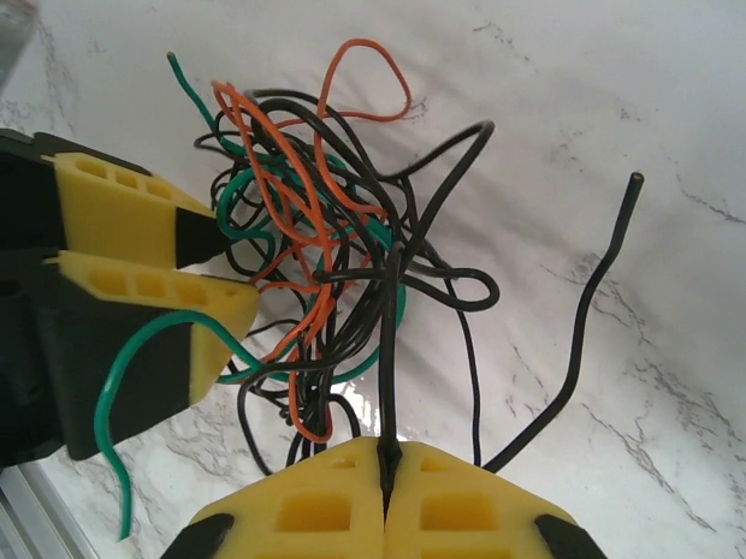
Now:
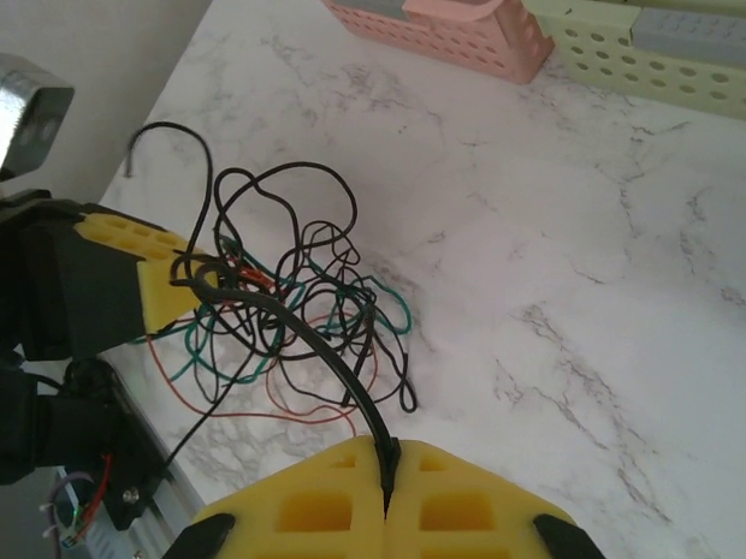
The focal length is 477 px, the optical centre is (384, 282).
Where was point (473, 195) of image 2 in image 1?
[486, 27]
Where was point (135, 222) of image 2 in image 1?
moved
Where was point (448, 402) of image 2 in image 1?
[424, 408]
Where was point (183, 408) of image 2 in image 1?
hidden
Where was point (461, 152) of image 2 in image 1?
out of view
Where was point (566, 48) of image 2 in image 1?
out of view
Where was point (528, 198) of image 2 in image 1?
[599, 38]
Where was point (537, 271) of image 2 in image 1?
[605, 187]
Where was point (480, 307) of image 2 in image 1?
[489, 248]
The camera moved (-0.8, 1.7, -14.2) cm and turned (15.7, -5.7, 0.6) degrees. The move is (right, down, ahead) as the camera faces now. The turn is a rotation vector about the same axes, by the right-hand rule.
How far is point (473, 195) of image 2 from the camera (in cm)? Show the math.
Match in image 1: (486, 27)
Lens distortion: small
Without the rotation = (486, 27) rotated by (-15.7, 5.7, -0.6) degrees = (522, 172)
Parallax in x = 522 - 473 = 49 px
Pixels from centre = 522 - 384 = 138 px
Depth = (focal length * move right - pixels from centre * move ahead) / parallax = (477 * (-0.8) - 138 * (-14.2)) / 49 = (-381.6 - (-1959.6)) / 49 = 1578 / 49 = 32.2 cm
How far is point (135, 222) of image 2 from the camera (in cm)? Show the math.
Match in image 1: it moved, so can't triangulate
Depth: about 23.7 cm
